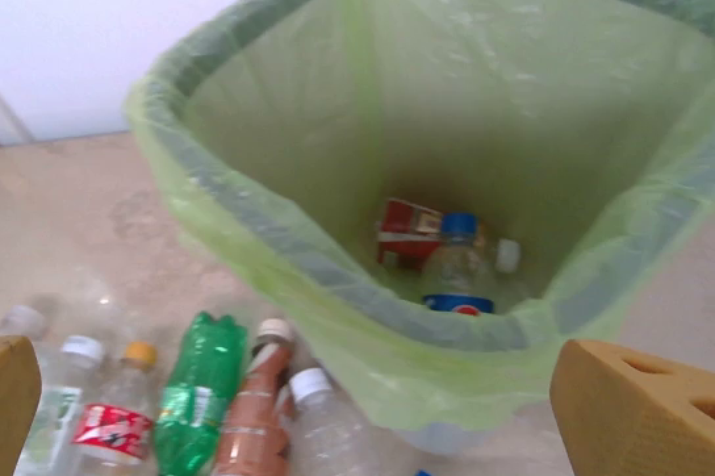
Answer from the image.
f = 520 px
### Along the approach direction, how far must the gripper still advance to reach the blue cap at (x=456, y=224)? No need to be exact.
About 31 cm.

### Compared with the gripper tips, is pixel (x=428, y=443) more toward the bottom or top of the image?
Pixel (x=428, y=443) is nearer the bottom of the image than the gripper tips.

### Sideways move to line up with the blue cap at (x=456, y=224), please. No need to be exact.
Maybe 14 cm to the right.

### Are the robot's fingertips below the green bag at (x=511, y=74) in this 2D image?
Yes.

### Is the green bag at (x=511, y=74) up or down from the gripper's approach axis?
To aim directly at the green bag at (x=511, y=74), the end effector must shift, in its own frame, down.

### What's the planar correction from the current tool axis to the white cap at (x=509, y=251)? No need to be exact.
The alignment correction needed for the white cap at (x=509, y=251) in the gripper frame is 19 cm to the right and 20 cm down.

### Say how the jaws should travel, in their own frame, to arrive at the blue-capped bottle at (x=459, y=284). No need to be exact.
Shift 13 cm to the right, 19 cm down and 26 cm forward.

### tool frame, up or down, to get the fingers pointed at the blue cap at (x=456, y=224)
For pointing at the blue cap at (x=456, y=224), the required vertical shift in gripper coordinates is down.

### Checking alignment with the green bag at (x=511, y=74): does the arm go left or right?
Easy: right.

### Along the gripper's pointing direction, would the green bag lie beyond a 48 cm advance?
no

